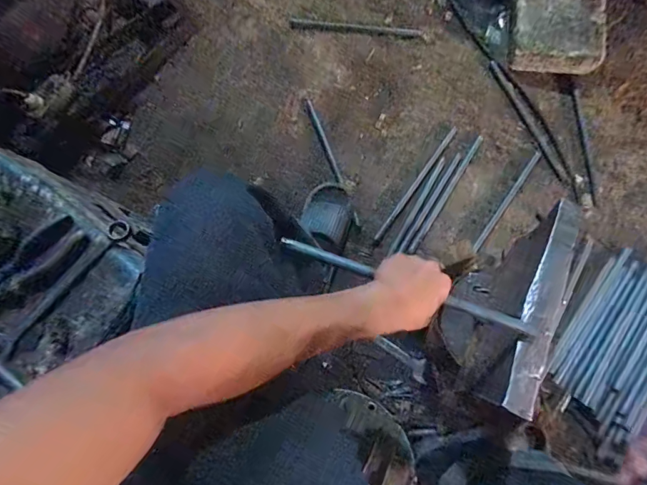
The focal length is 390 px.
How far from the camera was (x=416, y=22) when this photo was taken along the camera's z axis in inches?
39.11

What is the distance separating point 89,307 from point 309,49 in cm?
77.7

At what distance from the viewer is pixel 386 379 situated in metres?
0.83

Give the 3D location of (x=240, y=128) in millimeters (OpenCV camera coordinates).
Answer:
(-192, -268, 943)

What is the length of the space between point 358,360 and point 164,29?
90.4 cm

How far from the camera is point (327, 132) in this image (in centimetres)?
94.4

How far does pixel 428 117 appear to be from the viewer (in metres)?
0.94

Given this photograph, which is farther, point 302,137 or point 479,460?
point 302,137

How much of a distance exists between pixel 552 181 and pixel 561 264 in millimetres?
467

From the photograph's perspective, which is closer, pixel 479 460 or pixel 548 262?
pixel 548 262

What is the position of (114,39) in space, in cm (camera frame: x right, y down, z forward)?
(-49.4, -48.4, 98.0)

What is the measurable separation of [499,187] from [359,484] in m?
0.68

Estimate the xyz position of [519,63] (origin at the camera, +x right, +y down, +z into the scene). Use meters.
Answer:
(0.479, -0.435, 0.922)

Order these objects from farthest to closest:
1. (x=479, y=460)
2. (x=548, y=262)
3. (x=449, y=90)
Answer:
(x=449, y=90) > (x=479, y=460) > (x=548, y=262)

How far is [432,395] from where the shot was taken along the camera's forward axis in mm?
803

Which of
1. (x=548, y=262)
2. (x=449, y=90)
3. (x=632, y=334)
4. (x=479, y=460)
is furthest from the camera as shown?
(x=449, y=90)

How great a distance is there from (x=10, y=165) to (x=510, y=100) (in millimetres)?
983

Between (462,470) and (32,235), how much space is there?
71.3cm

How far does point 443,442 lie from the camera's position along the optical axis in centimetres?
75.8

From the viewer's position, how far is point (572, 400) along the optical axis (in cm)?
77.1

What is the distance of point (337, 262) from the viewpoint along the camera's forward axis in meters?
0.48

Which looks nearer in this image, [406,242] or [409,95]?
[406,242]

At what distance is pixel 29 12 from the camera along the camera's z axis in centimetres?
83.9
